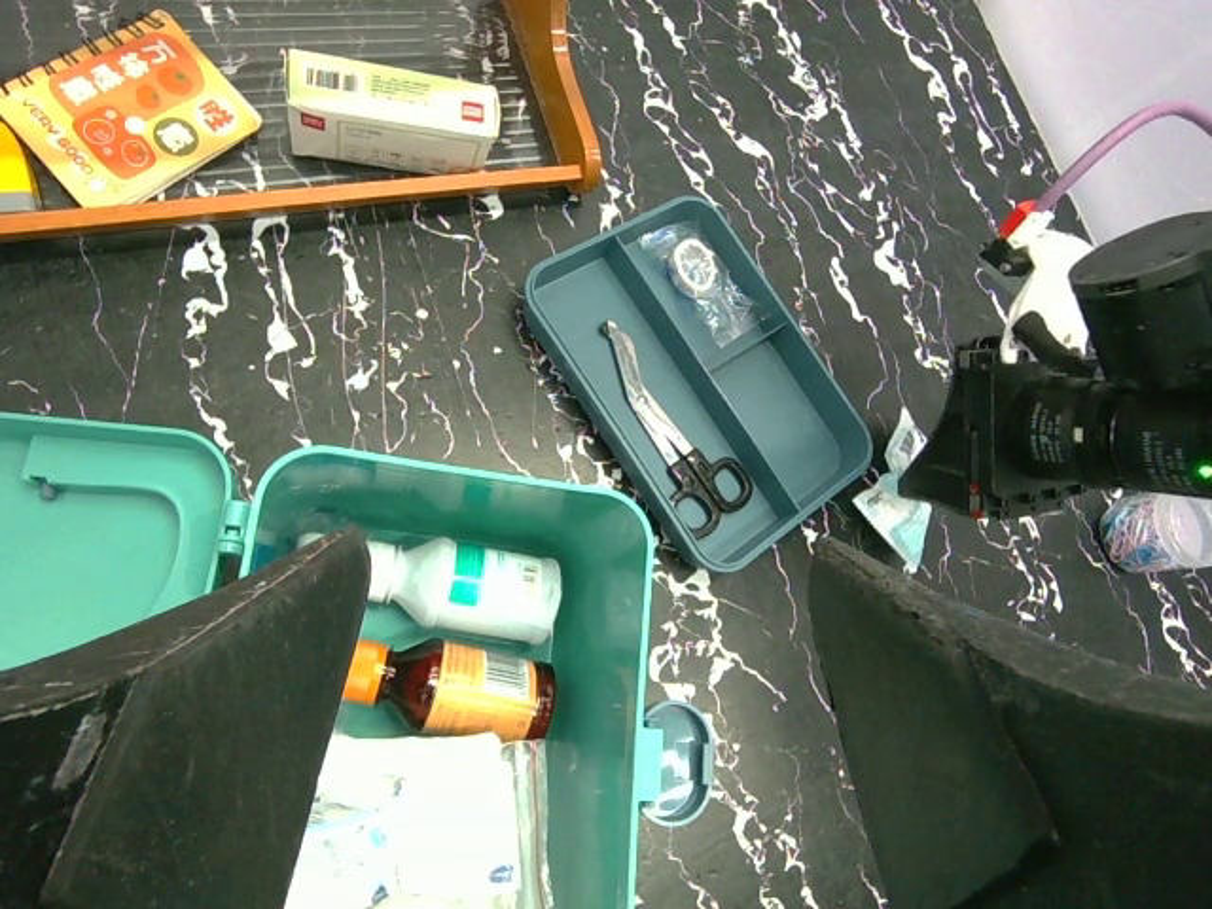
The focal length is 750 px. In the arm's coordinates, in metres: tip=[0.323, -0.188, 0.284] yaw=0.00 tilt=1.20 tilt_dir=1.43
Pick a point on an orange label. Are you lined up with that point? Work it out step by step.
Orange label: at (485, 692)
Spot straight below the gripper: (426, 634)
Error right in the image ~ 0.027 m
Error up in the image ~ -0.027 m
Image right, in the arm's axes = (cos(yaw), sin(yaw)) = (cos(0.00), sin(0.00)) = (1.000, 0.000)
Image up, in the arm's axes = (-sin(yaw), cos(yaw)) = (0.000, 1.000)
Move = error right * image right + error up * image up = 0.027 * (1.000, 0.000) + (-0.027) * (0.000, 1.000) = (0.027, -0.027) m
New position = tip + move = (0.323, -0.188) + (0.027, -0.027) = (0.350, -0.215) m
Length of the move = sqrt(0.027**2 + (-0.027)**2) = 0.038 m
Lined up (within 0.02 m)? 0.038 >= 0.02, so no
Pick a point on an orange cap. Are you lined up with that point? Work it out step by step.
Orange cap: at (368, 690)
Spot straight below the gripper: (426, 634)
Error right in the image ~ -0.026 m
Error up in the image ~ -0.027 m
Image right, in the arm's axes = (cos(yaw), sin(yaw)) = (cos(0.00), sin(0.00)) = (1.000, 0.000)
Image up, in the arm's axes = (-sin(yaw), cos(yaw)) = (0.000, 1.000)
Move = error right * image right + error up * image up = -0.026 * (1.000, 0.000) + (-0.027) * (0.000, 1.000) = (-0.026, -0.027) m
New position = tip + move = (0.323, -0.188) + (-0.026, -0.027) = (0.297, -0.215) m
Length of the move = sqrt((-0.026)**2 + (-0.027)**2) = 0.037 m
Lined up (within 0.02 m)? 0.037 >= 0.02, so no
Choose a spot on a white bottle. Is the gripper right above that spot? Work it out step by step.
White bottle: at (468, 588)
Spot straight below the gripper: (426, 634)
Error right in the image ~ 0.016 m
Error up in the image ~ 0.021 m
Image right, in the arm's axes = (cos(yaw), sin(yaw)) = (cos(0.00), sin(0.00)) = (1.000, 0.000)
Image up, in the arm's axes = (-sin(yaw), cos(yaw)) = (0.000, 1.000)
Move = error right * image right + error up * image up = 0.016 * (1.000, 0.000) + 0.021 * (0.000, 1.000) = (0.016, 0.021) m
New position = tip + move = (0.323, -0.188) + (0.016, 0.021) = (0.339, -0.167) m
Length of the move = sqrt(0.016**2 + 0.021**2) = 0.026 m
Lined up (within 0.02 m)? 0.026 >= 0.02, so no
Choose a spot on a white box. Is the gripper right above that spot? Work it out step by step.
White box: at (355, 112)
Spot straight below the gripper: (426, 634)
Error right in the image ~ -0.062 m
Error up in the image ~ 0.267 m
Image right, in the arm's axes = (cos(yaw), sin(yaw)) = (cos(0.00), sin(0.00)) = (1.000, 0.000)
Image up, in the arm's axes = (-sin(yaw), cos(yaw)) = (0.000, 1.000)
Move = error right * image right + error up * image up = -0.062 * (1.000, 0.000) + 0.267 * (0.000, 1.000) = (-0.062, 0.267) m
New position = tip + move = (0.323, -0.188) + (-0.062, 0.267) = (0.261, 0.079) m
Length of the move = sqrt((-0.062)**2 + 0.267**2) = 0.274 m
Lined up (within 0.02 m)? 0.274 >= 0.02, so no
